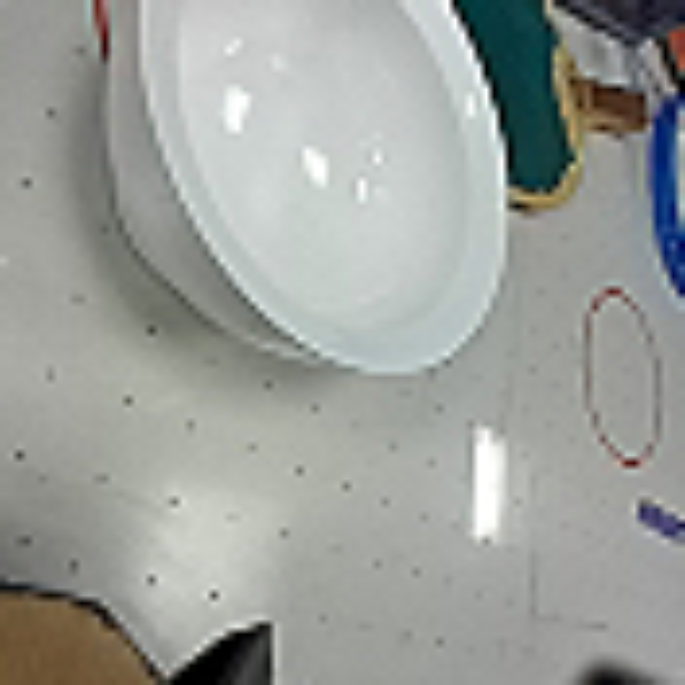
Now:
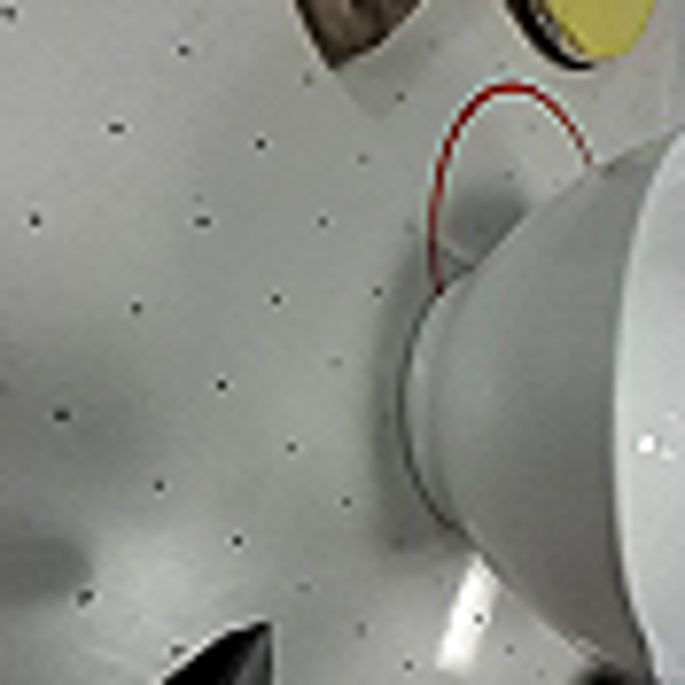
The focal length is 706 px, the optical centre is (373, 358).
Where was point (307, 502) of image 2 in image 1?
[29, 298]
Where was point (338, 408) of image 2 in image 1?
[40, 218]
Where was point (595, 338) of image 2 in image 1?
[128, 60]
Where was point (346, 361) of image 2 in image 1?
[35, 177]
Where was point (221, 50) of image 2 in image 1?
out of view
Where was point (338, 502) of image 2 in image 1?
[66, 295]
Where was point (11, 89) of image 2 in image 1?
out of view
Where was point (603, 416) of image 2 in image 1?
[144, 119]
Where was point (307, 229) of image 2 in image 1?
out of view
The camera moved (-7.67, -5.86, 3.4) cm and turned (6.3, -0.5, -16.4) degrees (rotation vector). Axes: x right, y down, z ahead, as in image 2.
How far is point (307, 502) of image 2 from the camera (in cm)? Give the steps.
Match in image 1: (29, 298)
Lens distortion: small
Corrected for the turn = (29, 298) rotated by (-6.3, 0.5, 16.4) degrees = (60, 282)
Parallax in x = 60 − 307 = -247 px
Pixels from centre = 60 − 373 = -313 px
Depth = (focal length × move right − pixels from centre × move ahead) ÷ parallax = (706 × (-7.67) − (-313) × 3.4) ÷ (-247) = (-5415.02 − (-1064.2)) ÷ (-247) = -4350.82 ÷ (-247) = 17.6 cm
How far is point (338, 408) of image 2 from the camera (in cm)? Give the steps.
Match in image 1: (40, 218)
Lens distortion: small
Corrected for the turn = (40, 218) rotated by (-6.3, 0.5, 16.4) degrees = (95, 212)
Parallax in x = 95 − 338 = -243 px
Pixels from centre = 95 − 373 = -278 px
Depth = (focal length × move right − pixels from centre × move ahead) ÷ parallax = (706 × (-7.67) − (-278) × 3.4) ÷ (-243) = (-5415.02 − (-945.2)) ÷ (-243) = -4469.82 ÷ (-243) = 18.4 cm
